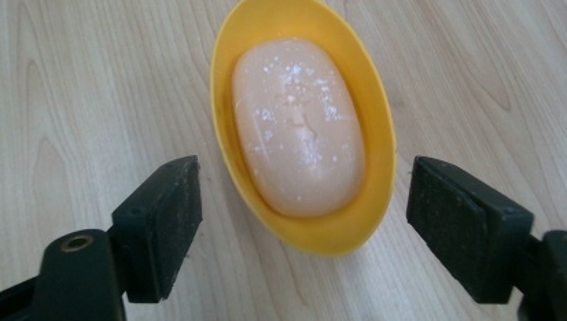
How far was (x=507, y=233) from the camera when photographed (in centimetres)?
6.6

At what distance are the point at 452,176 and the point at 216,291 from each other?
0.14 m

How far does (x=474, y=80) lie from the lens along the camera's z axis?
0.19m

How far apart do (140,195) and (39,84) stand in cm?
19.7

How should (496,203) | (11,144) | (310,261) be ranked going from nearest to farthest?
(496,203), (310,261), (11,144)

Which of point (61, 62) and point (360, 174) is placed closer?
point (360, 174)

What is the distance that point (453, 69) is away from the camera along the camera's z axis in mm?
191

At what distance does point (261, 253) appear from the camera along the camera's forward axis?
172 mm

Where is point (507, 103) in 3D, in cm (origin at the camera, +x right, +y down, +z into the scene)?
(13.9, -3.5, 18.5)

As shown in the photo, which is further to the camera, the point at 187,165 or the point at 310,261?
the point at 310,261

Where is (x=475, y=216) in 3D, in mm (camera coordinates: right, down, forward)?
(46, 13, 71)

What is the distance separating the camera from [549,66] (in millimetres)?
188

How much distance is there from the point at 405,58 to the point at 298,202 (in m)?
0.13

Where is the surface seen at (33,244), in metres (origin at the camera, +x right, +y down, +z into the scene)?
(-0.152, 0.051, 0.179)

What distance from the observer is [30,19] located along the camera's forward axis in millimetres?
215

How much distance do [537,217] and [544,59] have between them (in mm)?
101

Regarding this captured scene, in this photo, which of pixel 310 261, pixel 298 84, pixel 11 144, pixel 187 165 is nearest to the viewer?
pixel 187 165

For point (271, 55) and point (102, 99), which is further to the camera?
point (102, 99)

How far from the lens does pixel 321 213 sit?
135 millimetres

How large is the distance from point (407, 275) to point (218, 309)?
0.11m

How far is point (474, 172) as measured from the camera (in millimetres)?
177

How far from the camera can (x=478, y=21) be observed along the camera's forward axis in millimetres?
198

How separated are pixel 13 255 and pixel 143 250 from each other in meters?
0.18
